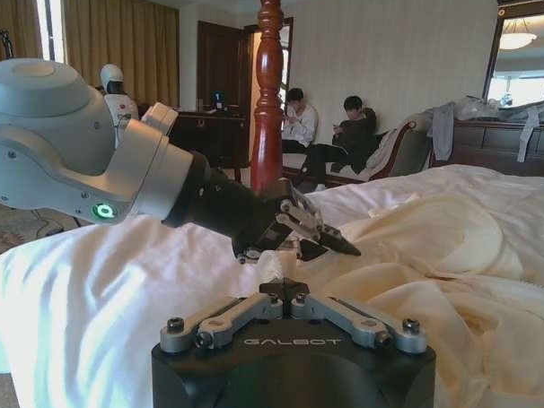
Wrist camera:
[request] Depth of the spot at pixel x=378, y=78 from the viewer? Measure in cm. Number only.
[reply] 391.3
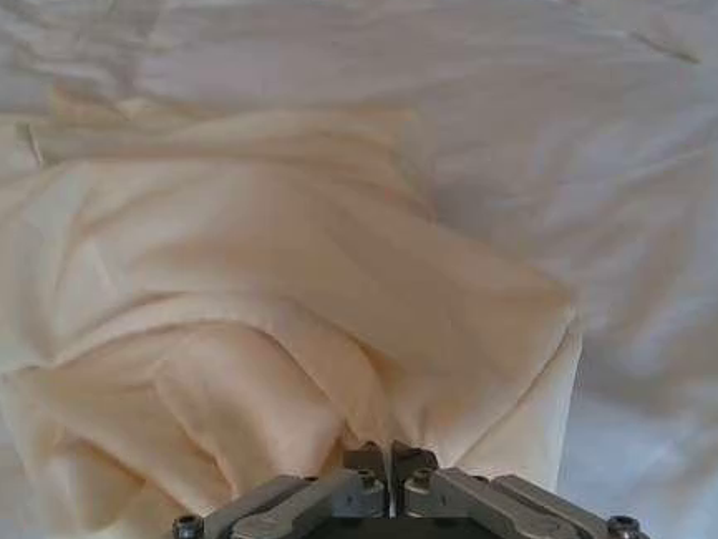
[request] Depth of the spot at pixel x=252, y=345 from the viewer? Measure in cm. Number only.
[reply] 24.3
